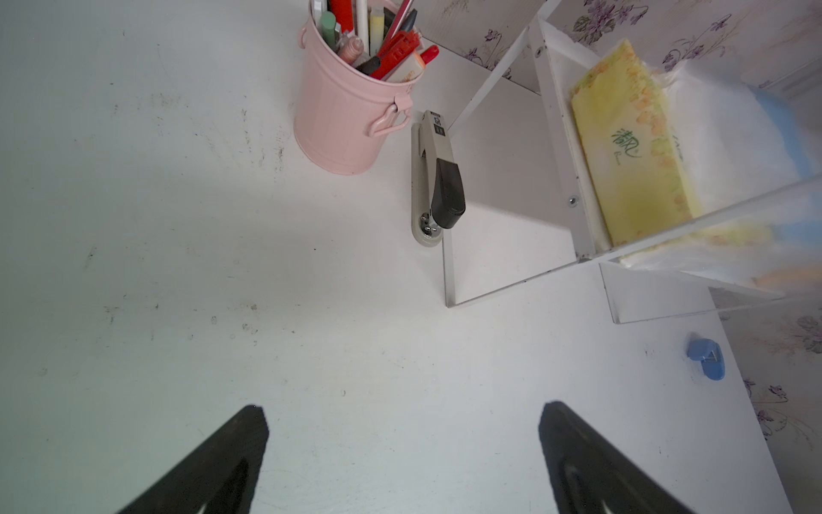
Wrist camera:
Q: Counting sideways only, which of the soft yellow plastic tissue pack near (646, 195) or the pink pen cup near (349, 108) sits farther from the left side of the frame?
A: the soft yellow plastic tissue pack
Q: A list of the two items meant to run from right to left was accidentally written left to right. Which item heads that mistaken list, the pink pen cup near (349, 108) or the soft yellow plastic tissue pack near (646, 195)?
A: the pink pen cup
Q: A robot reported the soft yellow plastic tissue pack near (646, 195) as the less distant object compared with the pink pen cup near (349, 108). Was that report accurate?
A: yes
